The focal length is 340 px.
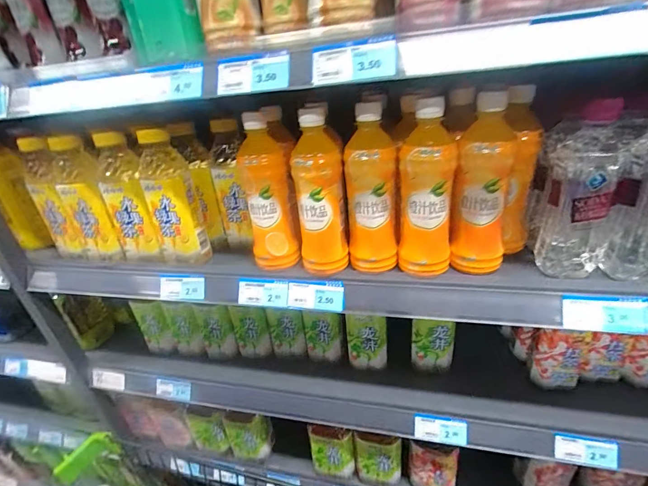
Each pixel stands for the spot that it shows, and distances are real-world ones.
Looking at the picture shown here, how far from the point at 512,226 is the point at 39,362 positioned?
0.978 metres

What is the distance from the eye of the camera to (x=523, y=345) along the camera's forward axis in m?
0.585

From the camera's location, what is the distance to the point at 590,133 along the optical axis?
363 millimetres

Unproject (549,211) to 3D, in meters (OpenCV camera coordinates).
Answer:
(0.276, -0.039, 0.412)

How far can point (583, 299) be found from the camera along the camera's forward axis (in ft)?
1.265

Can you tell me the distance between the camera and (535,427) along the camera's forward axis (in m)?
0.505

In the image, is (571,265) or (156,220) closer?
(571,265)

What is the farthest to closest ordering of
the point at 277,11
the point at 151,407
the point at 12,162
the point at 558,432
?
the point at 151,407, the point at 12,162, the point at 558,432, the point at 277,11

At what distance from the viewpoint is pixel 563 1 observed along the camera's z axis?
0.300 metres

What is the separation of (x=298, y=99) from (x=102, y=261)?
1.368ft

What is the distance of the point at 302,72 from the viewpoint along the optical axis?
12.97 inches

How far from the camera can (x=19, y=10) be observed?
49.1 centimetres

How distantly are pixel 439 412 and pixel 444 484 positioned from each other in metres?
0.214

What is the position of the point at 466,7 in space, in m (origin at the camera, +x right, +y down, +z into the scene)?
(0.138, -0.228, 0.326)

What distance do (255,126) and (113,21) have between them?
26.1 centimetres

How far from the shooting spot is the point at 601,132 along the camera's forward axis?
0.360 m

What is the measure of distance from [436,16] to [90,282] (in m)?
0.623

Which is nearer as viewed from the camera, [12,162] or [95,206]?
[95,206]

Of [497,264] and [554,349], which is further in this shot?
[554,349]

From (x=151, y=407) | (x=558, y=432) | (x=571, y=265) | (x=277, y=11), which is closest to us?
(x=277, y=11)

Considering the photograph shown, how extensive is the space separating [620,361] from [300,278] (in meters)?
0.518

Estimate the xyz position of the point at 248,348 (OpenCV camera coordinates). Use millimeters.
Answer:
(-148, 208, 662)

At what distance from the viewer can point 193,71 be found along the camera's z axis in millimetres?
359
